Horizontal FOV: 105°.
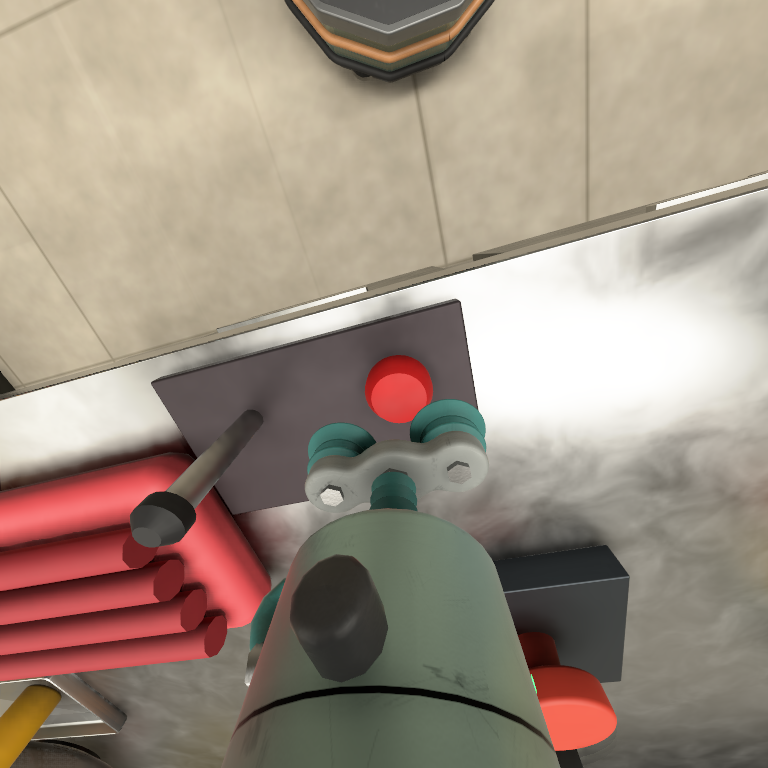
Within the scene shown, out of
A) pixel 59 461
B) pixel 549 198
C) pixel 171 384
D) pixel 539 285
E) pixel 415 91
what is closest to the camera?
pixel 539 285

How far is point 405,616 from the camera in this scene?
0.146 feet

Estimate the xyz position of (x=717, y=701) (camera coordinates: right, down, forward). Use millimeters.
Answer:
(420, 400, 367)

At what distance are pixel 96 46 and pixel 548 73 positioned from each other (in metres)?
1.242

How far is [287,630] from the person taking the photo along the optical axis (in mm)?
49

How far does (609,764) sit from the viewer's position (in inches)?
17.74

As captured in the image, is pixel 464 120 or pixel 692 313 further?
pixel 464 120

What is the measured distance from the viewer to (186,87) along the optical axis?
83.0 centimetres

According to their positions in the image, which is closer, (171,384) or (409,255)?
(171,384)

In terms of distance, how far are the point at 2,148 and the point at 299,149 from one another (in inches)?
36.58

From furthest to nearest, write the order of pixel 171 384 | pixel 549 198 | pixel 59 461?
1. pixel 549 198
2. pixel 59 461
3. pixel 171 384

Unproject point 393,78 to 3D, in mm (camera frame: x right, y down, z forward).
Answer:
(24, -770, 734)

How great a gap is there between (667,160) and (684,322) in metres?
1.112

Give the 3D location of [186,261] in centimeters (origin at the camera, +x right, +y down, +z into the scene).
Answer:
(-68.8, -42.7, 101.4)

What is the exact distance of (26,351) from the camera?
1.170 meters

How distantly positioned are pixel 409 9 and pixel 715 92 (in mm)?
883

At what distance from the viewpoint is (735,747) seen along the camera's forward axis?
1.357 ft

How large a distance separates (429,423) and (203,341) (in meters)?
0.184

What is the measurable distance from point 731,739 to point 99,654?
2.569 ft

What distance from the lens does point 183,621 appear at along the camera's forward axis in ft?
0.692

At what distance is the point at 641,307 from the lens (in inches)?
7.26

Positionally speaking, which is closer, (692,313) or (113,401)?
(692,313)

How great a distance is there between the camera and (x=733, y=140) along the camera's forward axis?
2.730 feet
